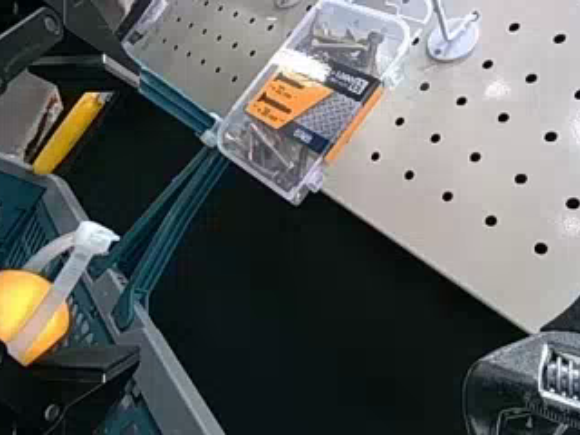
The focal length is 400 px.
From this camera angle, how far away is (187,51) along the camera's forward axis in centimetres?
42.3

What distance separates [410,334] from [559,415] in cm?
13.3

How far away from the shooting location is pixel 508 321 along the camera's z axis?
20.8cm

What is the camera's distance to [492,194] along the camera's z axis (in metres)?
0.217

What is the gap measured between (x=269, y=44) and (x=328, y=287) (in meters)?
0.226

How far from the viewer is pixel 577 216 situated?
0.192 meters

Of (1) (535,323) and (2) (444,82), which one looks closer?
(1) (535,323)

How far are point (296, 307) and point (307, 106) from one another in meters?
0.157

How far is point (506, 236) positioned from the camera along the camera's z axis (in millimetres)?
207

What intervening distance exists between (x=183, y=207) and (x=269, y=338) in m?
0.124

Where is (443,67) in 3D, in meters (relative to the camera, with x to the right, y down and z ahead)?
(0.104, -0.101, 0.257)

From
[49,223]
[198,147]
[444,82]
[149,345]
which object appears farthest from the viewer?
[198,147]

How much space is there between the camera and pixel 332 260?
0.282 metres

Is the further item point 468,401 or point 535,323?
point 535,323

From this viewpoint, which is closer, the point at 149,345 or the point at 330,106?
the point at 330,106

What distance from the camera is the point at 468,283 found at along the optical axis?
0.211m

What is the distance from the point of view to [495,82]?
0.770ft

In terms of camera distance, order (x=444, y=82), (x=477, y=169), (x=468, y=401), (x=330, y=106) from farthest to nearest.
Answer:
(x=444, y=82)
(x=477, y=169)
(x=330, y=106)
(x=468, y=401)

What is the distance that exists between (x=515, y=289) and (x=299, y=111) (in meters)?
0.144

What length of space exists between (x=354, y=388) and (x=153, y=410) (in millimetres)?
122

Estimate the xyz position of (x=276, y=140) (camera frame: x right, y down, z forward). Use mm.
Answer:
(-6, -36, 186)

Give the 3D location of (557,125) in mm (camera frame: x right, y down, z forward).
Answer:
(151, -52, 209)

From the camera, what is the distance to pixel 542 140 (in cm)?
21.1
